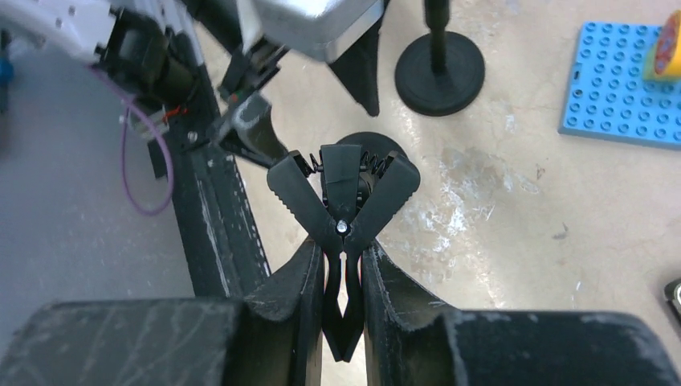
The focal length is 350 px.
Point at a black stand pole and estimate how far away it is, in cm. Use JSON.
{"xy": [441, 63], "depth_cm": 40.4}
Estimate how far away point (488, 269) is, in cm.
38.7
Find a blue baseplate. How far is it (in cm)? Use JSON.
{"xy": [622, 108], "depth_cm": 36.4}
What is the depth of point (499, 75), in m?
0.422
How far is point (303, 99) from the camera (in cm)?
48.7
